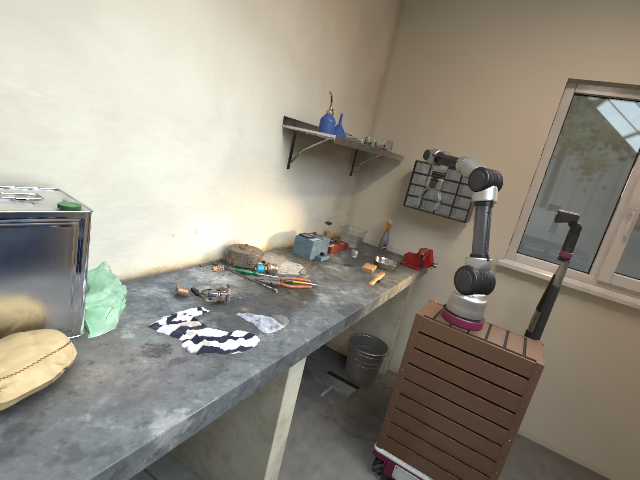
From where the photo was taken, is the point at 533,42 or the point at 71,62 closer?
the point at 71,62

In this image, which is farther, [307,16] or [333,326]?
[307,16]

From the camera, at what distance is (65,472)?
2.028ft

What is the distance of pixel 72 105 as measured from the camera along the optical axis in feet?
3.35

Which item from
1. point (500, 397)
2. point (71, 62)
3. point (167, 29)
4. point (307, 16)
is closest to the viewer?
point (71, 62)

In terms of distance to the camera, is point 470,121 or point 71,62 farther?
point 470,121

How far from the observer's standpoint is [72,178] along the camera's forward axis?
42.46 inches

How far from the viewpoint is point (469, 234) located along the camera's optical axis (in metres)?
2.40

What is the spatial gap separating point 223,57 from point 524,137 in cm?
175.0

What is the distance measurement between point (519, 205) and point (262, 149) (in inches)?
61.31

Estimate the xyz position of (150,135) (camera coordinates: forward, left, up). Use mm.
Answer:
(1243, 560, 345)

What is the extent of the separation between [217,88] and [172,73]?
20.3 centimetres

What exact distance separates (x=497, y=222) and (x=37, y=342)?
7.531 feet

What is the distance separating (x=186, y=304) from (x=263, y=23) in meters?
1.14

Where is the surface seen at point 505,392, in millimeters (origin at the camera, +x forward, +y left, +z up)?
(1472, -726, -597)

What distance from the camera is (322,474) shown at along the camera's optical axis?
5.760 feet

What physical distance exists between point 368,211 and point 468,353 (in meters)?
1.39

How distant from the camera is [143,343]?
100.0cm

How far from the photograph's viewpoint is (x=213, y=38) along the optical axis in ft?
4.38

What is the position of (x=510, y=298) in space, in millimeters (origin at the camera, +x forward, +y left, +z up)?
(2321, -1176, -361)

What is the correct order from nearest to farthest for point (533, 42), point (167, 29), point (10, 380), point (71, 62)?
point (10, 380)
point (71, 62)
point (167, 29)
point (533, 42)

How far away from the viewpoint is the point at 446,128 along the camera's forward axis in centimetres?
240.8

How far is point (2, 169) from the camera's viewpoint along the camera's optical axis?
934 millimetres
